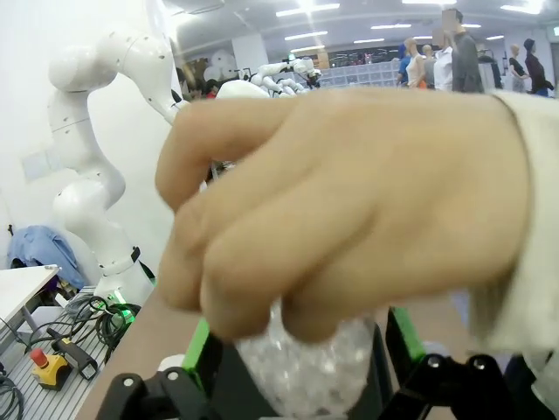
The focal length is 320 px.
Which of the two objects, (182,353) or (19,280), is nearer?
(182,353)

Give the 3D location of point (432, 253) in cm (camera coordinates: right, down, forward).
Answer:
(3.9, 0.9, 7.4)

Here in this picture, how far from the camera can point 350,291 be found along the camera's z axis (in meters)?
0.076

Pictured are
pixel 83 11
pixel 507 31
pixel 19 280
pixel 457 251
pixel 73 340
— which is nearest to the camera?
pixel 457 251

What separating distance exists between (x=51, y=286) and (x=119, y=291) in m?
1.771

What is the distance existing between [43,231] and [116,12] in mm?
1666

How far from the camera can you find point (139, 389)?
0.275 ft

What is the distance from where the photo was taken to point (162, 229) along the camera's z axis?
1846mm

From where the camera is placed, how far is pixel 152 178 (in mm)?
1716

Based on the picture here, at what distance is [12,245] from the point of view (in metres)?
1.943

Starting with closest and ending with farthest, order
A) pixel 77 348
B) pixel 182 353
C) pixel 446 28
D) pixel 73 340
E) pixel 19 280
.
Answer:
pixel 182 353 < pixel 77 348 < pixel 73 340 < pixel 19 280 < pixel 446 28

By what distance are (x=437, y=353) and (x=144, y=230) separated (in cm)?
198.0

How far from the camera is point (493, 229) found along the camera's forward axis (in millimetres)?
72

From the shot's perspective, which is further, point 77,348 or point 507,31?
point 507,31

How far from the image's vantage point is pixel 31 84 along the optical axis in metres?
1.559

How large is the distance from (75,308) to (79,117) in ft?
1.994

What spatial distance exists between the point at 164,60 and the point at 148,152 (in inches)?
46.99

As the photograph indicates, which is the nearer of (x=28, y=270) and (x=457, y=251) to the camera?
(x=457, y=251)

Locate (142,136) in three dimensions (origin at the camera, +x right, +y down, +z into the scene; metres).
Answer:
(-0.776, -0.471, 1.616)

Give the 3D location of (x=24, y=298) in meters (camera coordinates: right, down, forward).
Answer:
(-0.864, 0.267, 0.782)

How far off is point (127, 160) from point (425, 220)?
1.885 metres

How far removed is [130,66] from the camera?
555 millimetres

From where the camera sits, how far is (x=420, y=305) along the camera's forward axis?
1.483ft
